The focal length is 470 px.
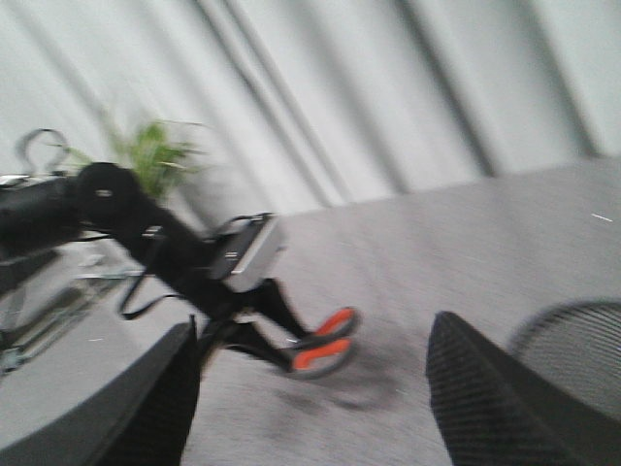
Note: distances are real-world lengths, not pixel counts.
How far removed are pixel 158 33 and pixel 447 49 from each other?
1.801 feet

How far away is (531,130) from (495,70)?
9.5cm

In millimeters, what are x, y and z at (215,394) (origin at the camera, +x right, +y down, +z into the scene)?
(-115, 200, 557)

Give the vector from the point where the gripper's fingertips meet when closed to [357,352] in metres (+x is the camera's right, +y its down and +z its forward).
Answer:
(0.044, 0.103, 0.377)

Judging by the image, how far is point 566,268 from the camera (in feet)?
1.475

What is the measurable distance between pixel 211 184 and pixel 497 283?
2.544 feet

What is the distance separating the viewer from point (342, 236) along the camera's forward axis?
0.779 meters

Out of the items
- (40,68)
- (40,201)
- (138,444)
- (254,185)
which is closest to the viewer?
(138,444)

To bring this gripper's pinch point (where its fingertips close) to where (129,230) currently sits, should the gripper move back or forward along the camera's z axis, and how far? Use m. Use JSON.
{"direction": "forward", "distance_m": 0.261}

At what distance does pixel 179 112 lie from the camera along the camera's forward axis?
100.5 centimetres

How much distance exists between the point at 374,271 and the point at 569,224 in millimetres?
234

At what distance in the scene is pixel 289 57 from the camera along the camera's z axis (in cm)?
77.6

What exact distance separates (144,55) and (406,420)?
855 millimetres

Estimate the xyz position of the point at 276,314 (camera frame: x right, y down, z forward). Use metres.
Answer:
(-0.037, 0.088, 0.457)

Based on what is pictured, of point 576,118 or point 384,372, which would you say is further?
point 576,118

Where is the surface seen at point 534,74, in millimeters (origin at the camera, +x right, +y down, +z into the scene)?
(279, -188, 608)

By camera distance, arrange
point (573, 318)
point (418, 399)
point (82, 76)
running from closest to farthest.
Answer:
point (573, 318)
point (418, 399)
point (82, 76)

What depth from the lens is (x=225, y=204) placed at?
1.129 m

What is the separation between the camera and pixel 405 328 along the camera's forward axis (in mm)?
490

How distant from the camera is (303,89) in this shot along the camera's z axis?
0.803 m

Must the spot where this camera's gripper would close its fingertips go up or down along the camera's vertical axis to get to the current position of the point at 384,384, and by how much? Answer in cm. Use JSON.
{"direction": "down", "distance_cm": 11.5}

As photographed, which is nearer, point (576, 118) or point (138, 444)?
point (138, 444)

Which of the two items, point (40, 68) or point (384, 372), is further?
point (40, 68)

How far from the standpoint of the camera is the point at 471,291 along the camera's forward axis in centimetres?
48.9

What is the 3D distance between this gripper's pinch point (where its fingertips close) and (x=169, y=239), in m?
0.300

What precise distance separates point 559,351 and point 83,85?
45.18 inches

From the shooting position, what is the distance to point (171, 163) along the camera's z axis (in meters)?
1.093
